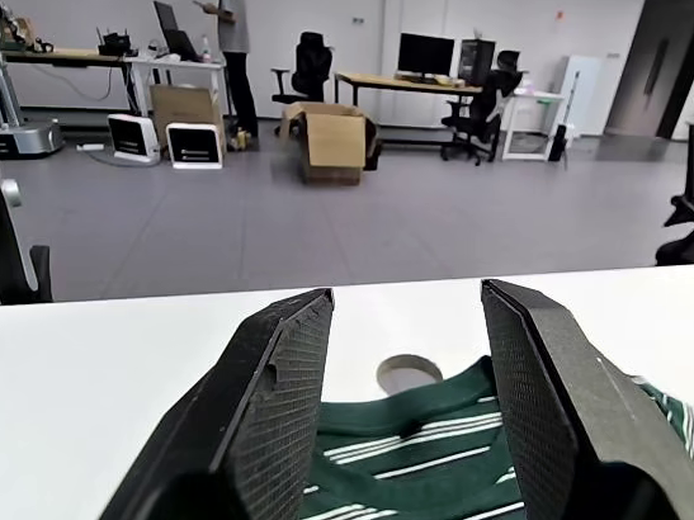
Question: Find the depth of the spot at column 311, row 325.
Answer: The camera is 3 inches from the spot at column 311, row 325.

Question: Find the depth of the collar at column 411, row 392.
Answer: The camera is 11 inches from the collar at column 411, row 392.

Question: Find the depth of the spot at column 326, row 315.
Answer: The camera is 4 inches from the spot at column 326, row 315.

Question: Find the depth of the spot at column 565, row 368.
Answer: The camera is 2 inches from the spot at column 565, row 368.

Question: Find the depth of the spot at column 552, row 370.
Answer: The camera is 2 inches from the spot at column 552, row 370.

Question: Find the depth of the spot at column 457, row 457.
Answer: The camera is 10 inches from the spot at column 457, row 457.

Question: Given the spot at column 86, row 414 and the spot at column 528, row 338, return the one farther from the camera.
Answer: The spot at column 86, row 414, I'd say.

